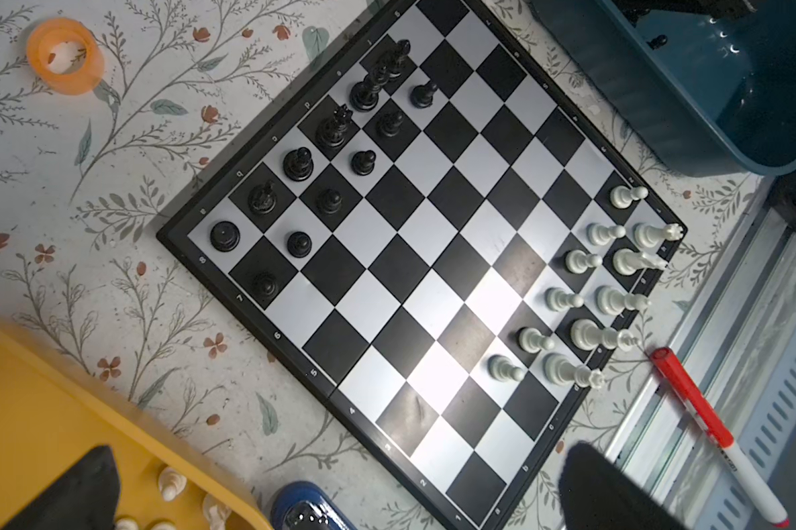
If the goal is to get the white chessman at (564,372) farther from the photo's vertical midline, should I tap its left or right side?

left

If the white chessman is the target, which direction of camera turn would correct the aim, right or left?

right

